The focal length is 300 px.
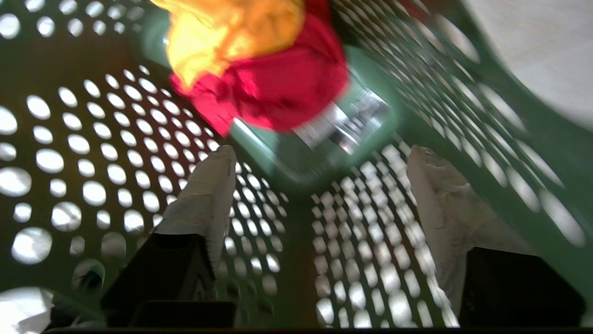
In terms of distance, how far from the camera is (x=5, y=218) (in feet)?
0.608

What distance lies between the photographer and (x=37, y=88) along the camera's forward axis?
23.5cm

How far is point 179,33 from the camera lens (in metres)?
0.283

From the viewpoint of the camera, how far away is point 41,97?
237 mm

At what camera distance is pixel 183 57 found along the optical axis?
295 mm

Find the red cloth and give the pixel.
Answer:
(278, 93)

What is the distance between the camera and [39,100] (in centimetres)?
23.6

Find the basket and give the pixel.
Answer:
(509, 139)
